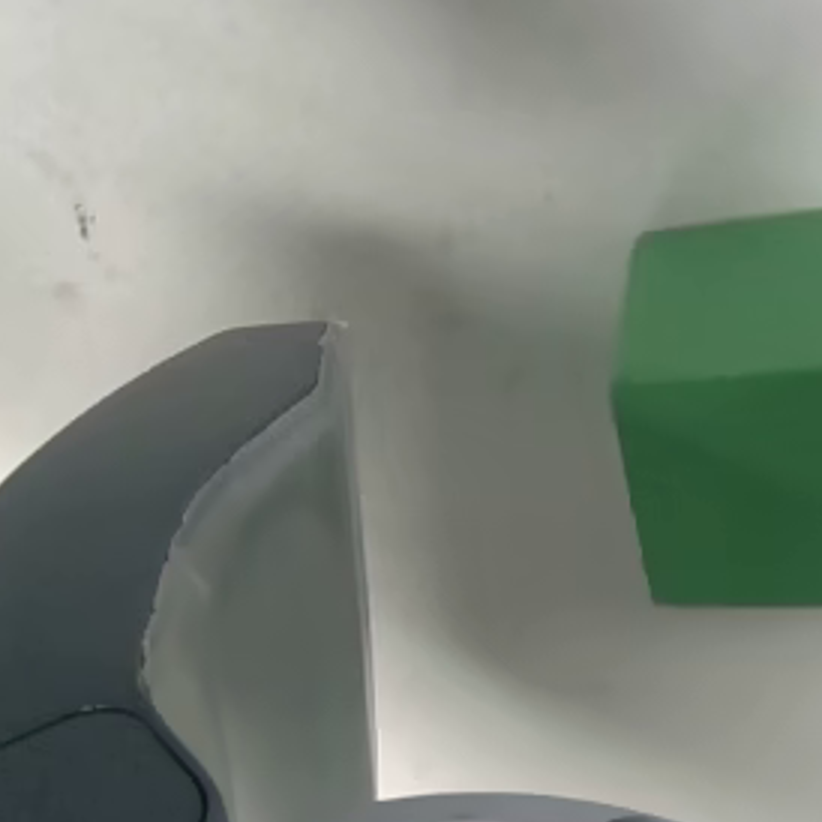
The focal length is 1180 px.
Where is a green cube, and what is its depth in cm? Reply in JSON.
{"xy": [790, 403], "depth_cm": 14.0}
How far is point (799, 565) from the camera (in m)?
0.155
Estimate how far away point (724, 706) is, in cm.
23.4
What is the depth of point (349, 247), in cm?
19.1
